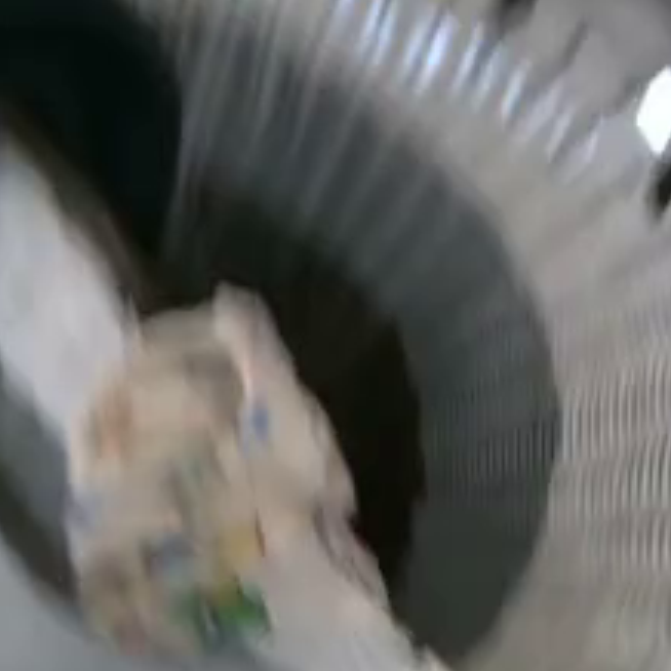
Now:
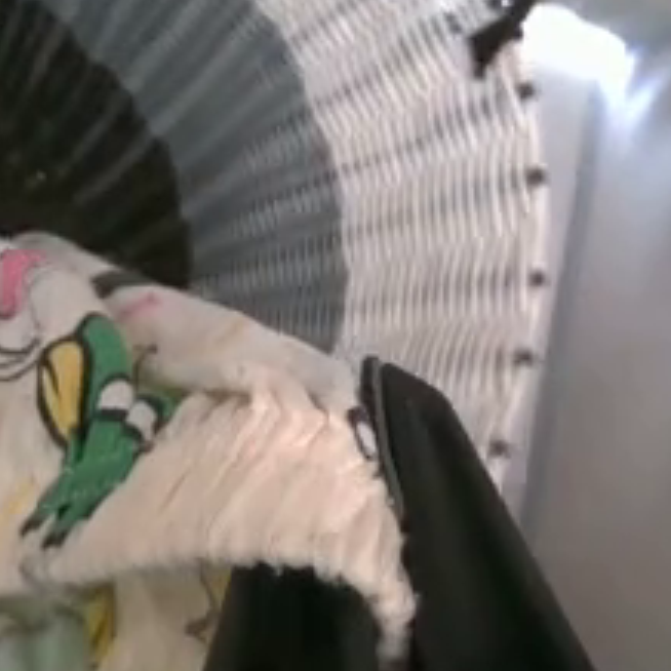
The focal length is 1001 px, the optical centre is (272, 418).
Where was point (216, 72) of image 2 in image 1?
[432, 248]
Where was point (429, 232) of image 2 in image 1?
[630, 355]
